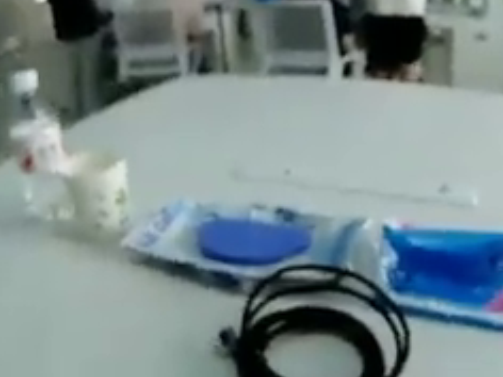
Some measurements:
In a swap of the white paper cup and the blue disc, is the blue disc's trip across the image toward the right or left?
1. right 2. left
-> 2.
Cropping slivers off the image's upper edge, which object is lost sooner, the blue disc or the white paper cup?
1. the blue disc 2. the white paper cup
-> 2.
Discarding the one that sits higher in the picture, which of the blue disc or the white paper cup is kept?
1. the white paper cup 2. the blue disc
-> 2.
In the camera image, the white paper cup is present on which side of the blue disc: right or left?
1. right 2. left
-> 2.
